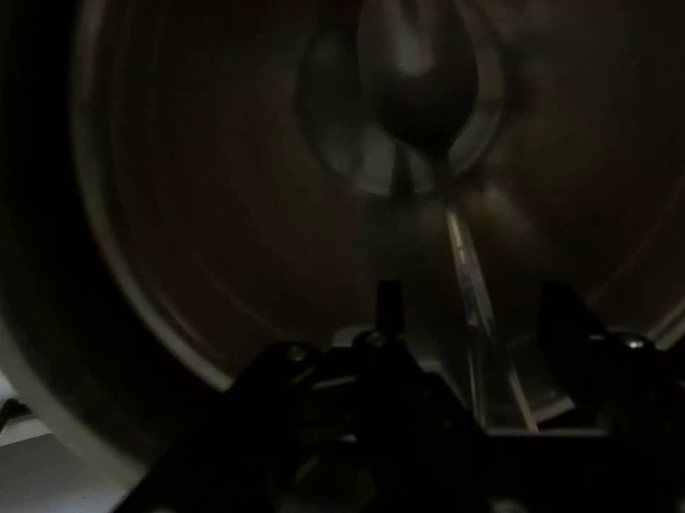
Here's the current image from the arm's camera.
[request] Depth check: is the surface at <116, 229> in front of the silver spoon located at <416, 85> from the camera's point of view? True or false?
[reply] True
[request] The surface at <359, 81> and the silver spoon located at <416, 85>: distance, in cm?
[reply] About 1.9 cm
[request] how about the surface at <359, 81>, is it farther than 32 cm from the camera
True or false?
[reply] False
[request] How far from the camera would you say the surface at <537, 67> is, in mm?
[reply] About 172 mm
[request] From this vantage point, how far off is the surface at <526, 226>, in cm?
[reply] About 18.1 cm
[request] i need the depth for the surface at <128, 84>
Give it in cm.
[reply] About 13.4 cm
